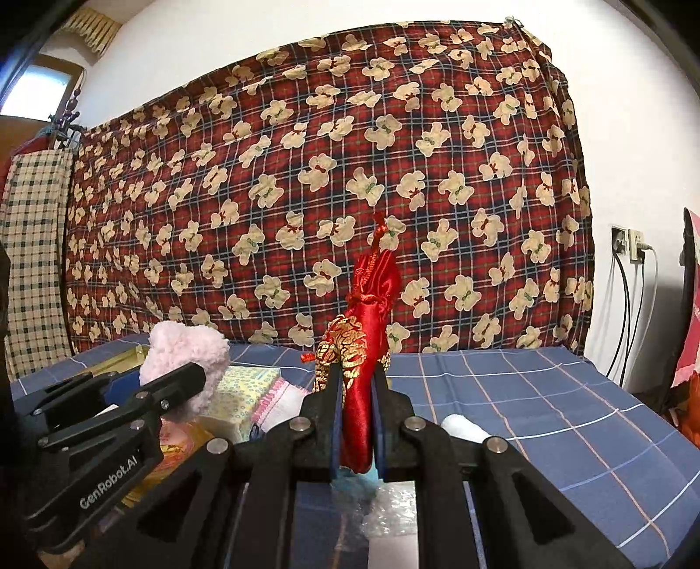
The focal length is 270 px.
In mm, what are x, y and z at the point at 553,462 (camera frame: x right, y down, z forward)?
(203, 164, 179)

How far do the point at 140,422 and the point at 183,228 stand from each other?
58.6 cm

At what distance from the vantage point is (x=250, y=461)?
6.5cm

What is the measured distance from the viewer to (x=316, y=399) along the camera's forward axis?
0.09 metres

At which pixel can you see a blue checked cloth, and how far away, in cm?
[546,394], 31.2 cm

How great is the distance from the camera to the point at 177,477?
0.159 feet

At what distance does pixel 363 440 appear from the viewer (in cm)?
9.5

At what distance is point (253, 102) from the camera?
1.529ft

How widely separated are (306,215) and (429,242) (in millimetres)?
245

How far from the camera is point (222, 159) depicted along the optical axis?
49.7 cm

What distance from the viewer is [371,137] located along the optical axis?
0.45 meters

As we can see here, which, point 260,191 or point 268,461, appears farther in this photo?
point 260,191

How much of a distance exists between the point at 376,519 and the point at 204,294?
56.4 centimetres

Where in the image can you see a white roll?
[463,427]

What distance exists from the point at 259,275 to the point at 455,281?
0.40m

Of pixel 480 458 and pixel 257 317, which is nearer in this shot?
pixel 480 458

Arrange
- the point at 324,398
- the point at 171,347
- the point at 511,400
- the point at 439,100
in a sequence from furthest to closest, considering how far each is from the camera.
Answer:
the point at 439,100 → the point at 511,400 → the point at 171,347 → the point at 324,398

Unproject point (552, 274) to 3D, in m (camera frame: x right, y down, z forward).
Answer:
(0.438, -0.059, 0.472)

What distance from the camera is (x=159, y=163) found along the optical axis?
20.48 inches
